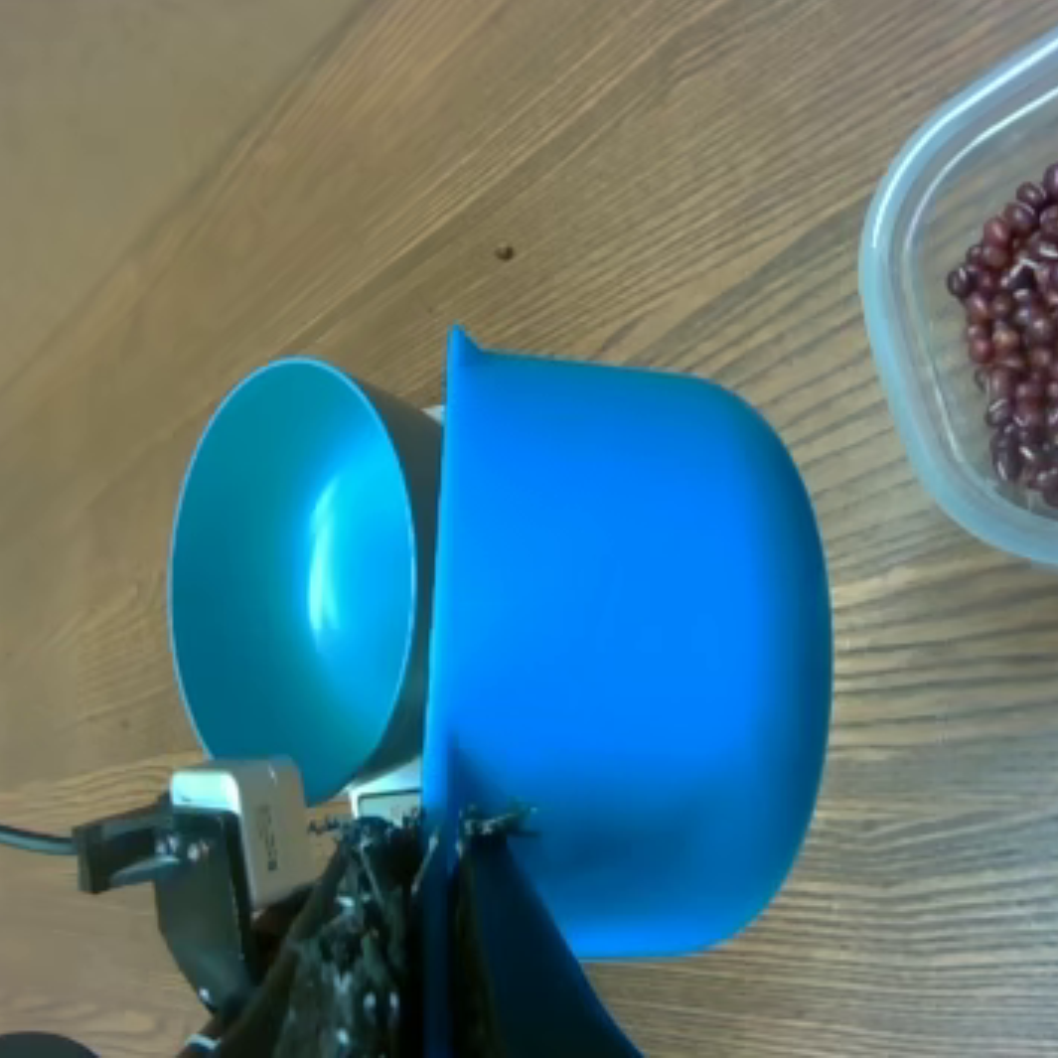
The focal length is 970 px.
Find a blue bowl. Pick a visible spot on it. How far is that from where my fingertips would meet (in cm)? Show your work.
Where the fingertips would meet: pixel (449, 872), depth ≈ 9.5 cm
Blue bowl: pixel (627, 713), depth ≈ 9.2 cm
Forward = object depth − fingertip depth = 9.2 − 9.5 = -0.3 cm
Right of the fingertips ≈ 1.7 cm
Down from the fingertips ≈ -1.6 cm
Straight-line distance = √(forward² + right² + down²) = √((-0.3)² + 1.7² + (-1.6)²) = 2.4 cm
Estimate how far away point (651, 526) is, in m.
0.096
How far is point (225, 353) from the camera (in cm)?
60.6
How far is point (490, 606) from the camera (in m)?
0.091
